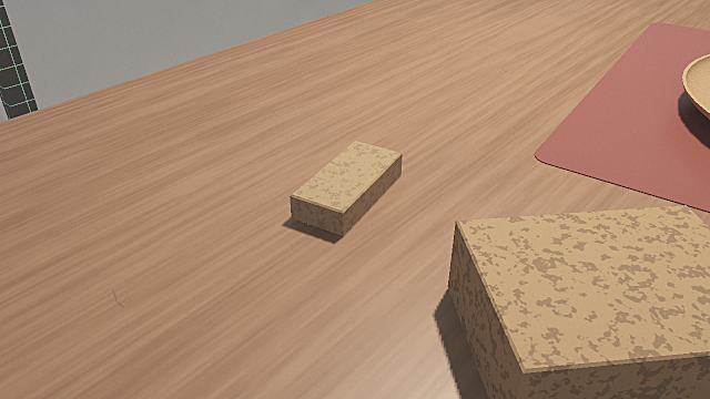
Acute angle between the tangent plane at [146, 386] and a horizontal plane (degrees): 0
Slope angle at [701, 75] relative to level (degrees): 32
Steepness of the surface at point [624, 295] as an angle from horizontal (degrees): 0
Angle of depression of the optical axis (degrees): 34
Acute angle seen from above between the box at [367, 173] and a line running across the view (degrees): 61
